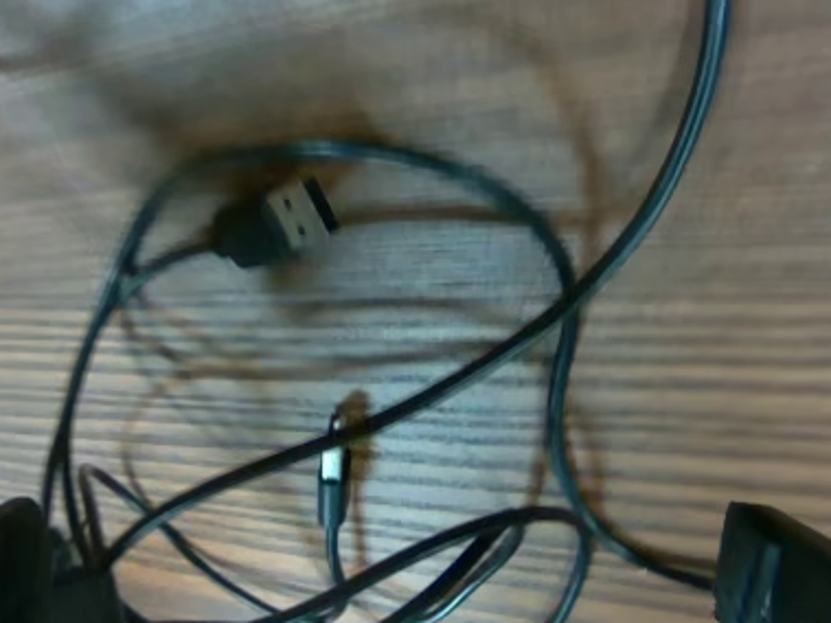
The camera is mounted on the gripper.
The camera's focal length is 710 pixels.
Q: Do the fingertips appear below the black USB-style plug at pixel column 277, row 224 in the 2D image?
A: yes
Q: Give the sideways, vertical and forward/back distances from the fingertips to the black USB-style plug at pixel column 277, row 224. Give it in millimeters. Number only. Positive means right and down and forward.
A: (-25, -19, +67)
